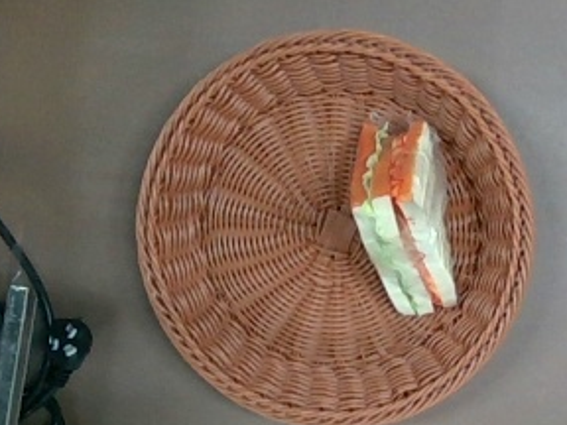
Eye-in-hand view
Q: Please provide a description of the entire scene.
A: A round wicker basket rests on a plain grey surface, with a sandwich in clear wrapping lying in its right side. At the lower left, a black cable and a plug with metal prongs lie beside a grey, metallic-looking object that is cut off by the edge of the picture.
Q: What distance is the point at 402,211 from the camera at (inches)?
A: 19.1 inches
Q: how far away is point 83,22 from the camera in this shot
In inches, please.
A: 25.4 inches
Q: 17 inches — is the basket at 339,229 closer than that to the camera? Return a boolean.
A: false
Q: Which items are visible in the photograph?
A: A woven basket, a wrapped sandwich, a black plug with a cable, and part of a grey metallic object are visible.
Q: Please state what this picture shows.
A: The picture shows a round, brown woven basket on a grey surface, holding a wrapped sandwich with visible layers of filling.
